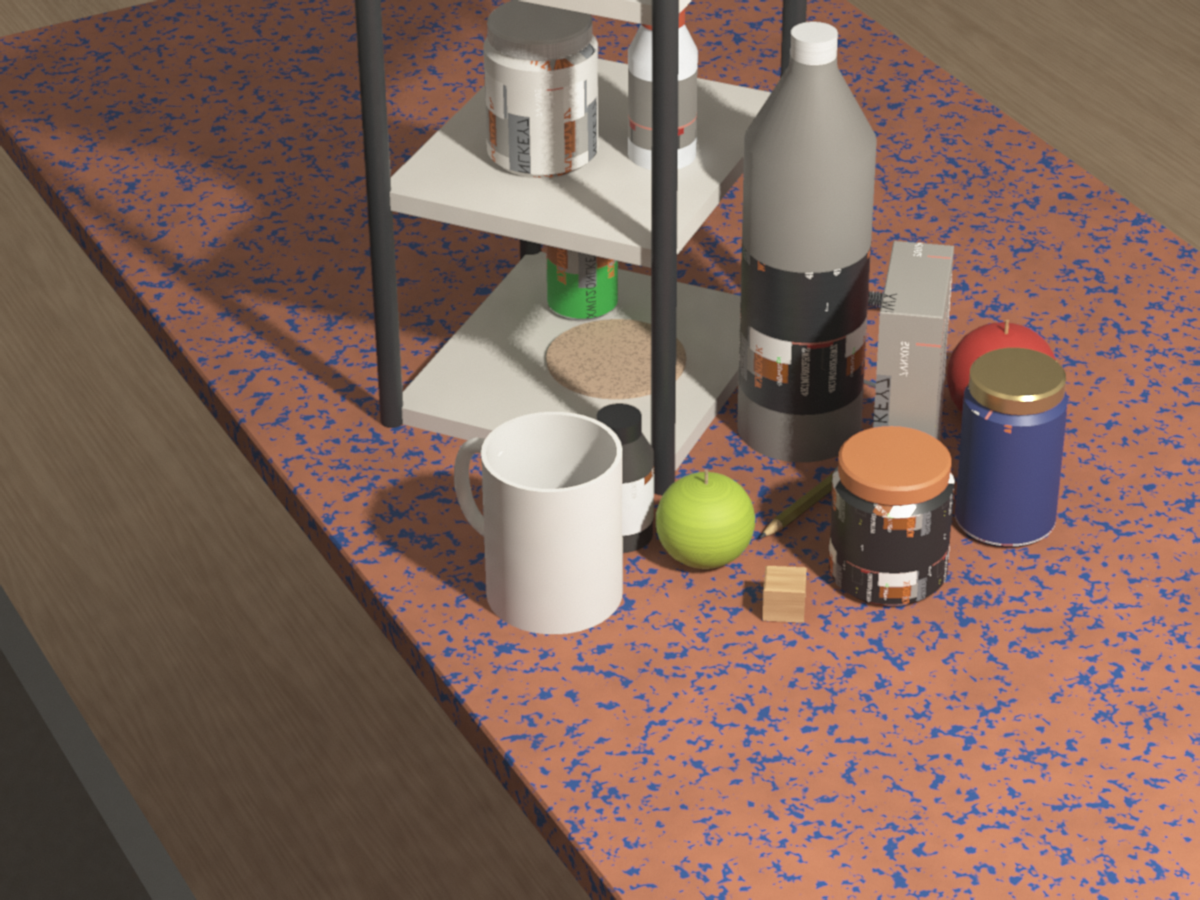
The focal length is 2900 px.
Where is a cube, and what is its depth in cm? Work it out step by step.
Position in the image: (784, 594)
Edge pixels: (783, 621), (785, 567)
Span in the image = sqrt((785 - 783)**2 + (621 - 567)**2) = 54 px
Actual span ~ 3.5 cm
Depth = focal length * actual span / span in the image = 2900 * 3.5 / 54 = 188.0 cm
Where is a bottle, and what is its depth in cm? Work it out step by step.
Position in the image: (805, 258)
Edge pixels: (742, 240), (870, 244)
Span in the image = sqrt((870 - 742)**2 + (244 - 240)**2) = 128 px
Actual span ~ 8.6 cm
Depth = focal length * actual span / span in the image = 2900 * 8.6 / 128 = 194.8 cm
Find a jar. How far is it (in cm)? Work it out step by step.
Position in the image: (1011, 447)
Edge pixels: (1001, 546), (1021, 348)
Span in the image = sqrt((1021 - 1001)**2 + (546 - 348)**2) = 199 px
Actual span ~ 13.3 cm
Depth = focal length * actual span / span in the image = 2900 * 13.3 / 199 = 193.8 cm
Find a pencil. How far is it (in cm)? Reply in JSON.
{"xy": [800, 506], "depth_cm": 196.9}
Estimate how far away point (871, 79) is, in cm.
249.9
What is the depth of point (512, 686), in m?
1.83
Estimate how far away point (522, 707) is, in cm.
181.1
